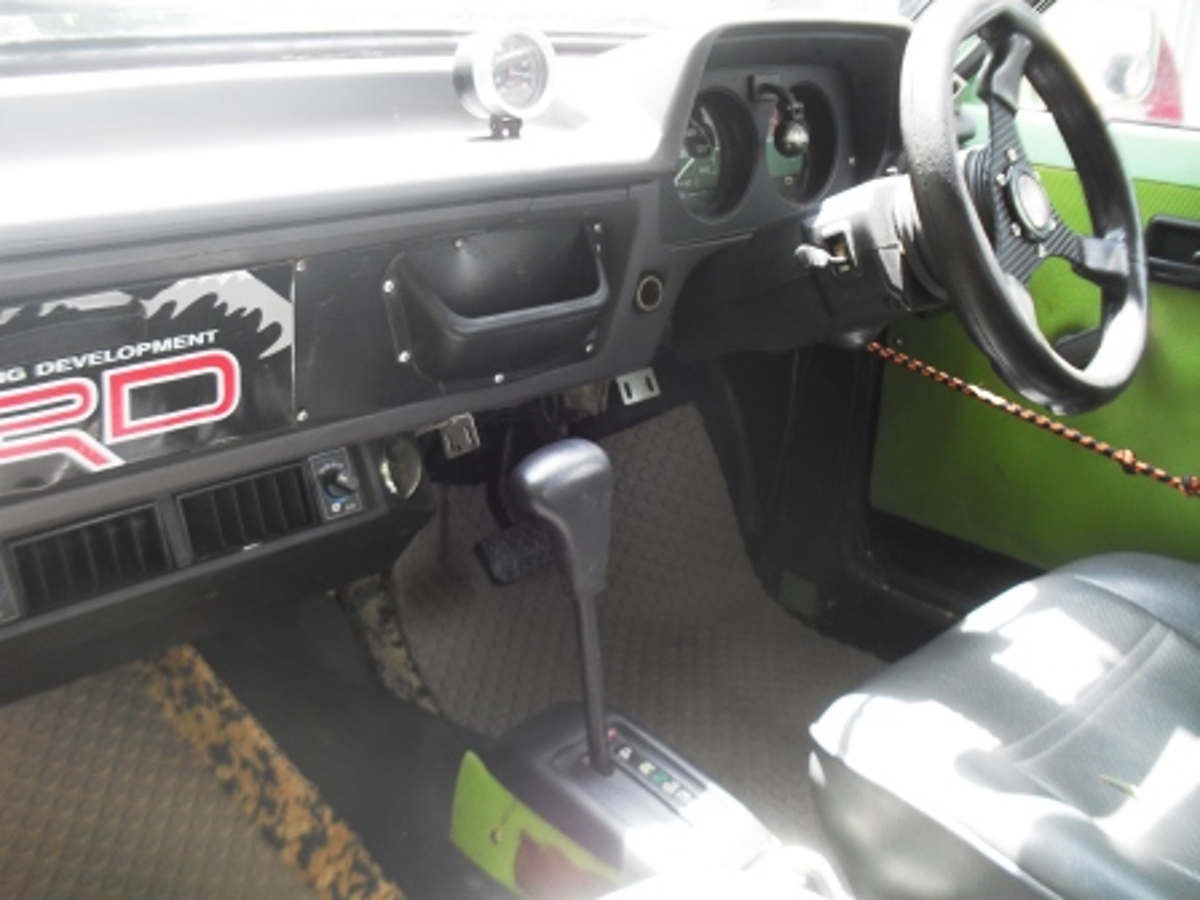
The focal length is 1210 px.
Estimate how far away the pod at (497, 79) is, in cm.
93.0
